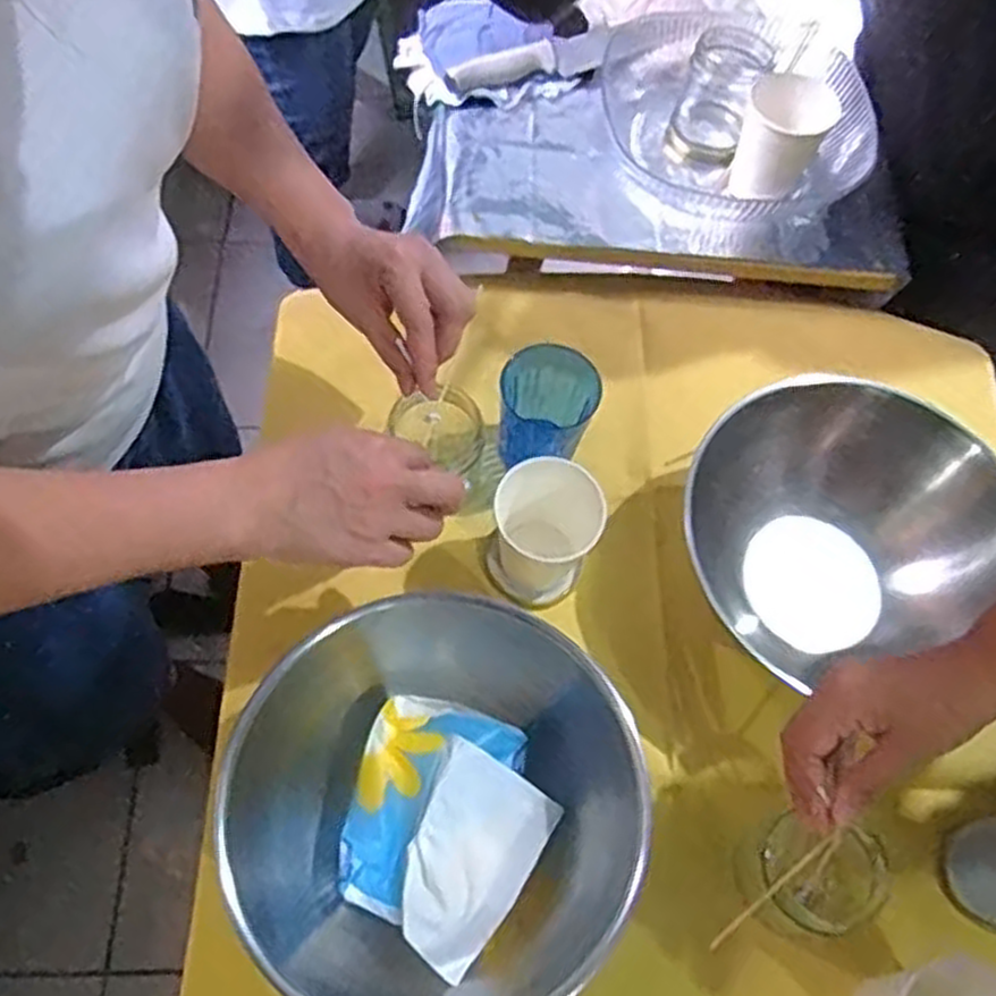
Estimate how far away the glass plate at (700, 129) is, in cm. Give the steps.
Edge pixels: (605, 115), (875, 115)
Physical size parallel to the image plane ≈ 23.9 cm
Size in pixels = 875 − 605 = 270 px
Focal length ≈ 880 px
Depth = focal length × physical size ÷ size in pixels = 880 × 23.9 ÷ 270 = 77.9 cm
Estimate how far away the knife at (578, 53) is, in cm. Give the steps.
Edge pixels: (449, 83), (710, 4)
Physical size parallel to the image plane ≈ 25.7 cm
Size in pixels = √((710 − 449)² + (83 − 4)²) = 273 px
Depth = focal length × physical size ÷ size in pixels = 880 × 25.7 ÷ 273 = 82.8 cm
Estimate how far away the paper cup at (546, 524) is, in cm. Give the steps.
Edge pixels: (543, 457), (543, 608)
Physical size parallel to the image plane ≈ 10.8 cm
Size in pixels = 608 − 457 = 151 px
Depth = focal length × physical size ÷ size in pixels = 880 × 10.8 ÷ 151 = 62.9 cm
